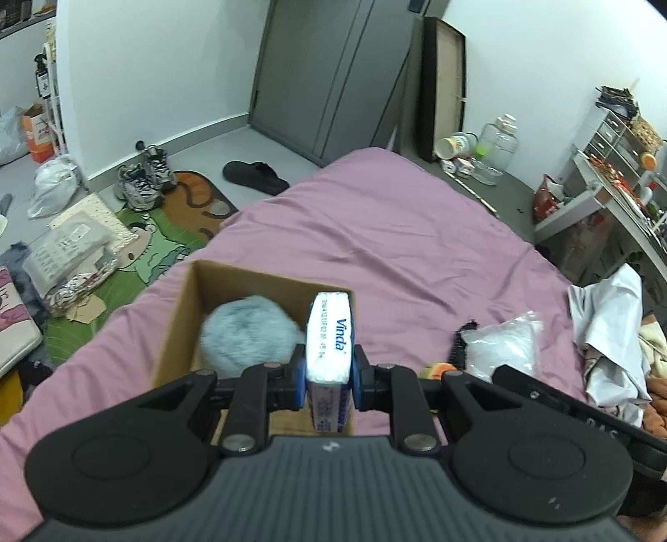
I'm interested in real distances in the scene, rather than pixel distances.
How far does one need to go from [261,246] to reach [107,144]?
3.367 feet

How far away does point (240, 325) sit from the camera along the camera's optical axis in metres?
0.262

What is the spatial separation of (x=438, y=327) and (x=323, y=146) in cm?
118.1

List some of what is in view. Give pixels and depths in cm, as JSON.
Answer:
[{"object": "cardboard box", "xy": [184, 317], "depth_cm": 25.3}, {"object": "pink bed", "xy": [396, 233], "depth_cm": 48.6}, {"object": "tissue pack", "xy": [329, 341], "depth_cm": 12.9}]

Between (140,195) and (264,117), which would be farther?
(264,117)

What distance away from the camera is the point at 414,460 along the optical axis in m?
0.053

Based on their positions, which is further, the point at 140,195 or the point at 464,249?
the point at 140,195

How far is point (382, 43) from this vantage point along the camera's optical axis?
0.915m

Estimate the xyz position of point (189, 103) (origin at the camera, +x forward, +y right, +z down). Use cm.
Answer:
(110.1, -61.2, -76.5)

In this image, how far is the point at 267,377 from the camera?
97 mm

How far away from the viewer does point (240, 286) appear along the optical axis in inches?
11.11

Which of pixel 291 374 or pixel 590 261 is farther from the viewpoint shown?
pixel 590 261

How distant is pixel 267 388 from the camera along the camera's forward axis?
0.311 ft

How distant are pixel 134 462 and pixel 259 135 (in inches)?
64.63

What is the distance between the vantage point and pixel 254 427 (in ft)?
0.215

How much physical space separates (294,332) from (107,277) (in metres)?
0.798

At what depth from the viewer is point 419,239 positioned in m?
0.492

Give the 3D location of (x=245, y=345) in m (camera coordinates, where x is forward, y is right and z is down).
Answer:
(0.248, -0.070, 0.056)
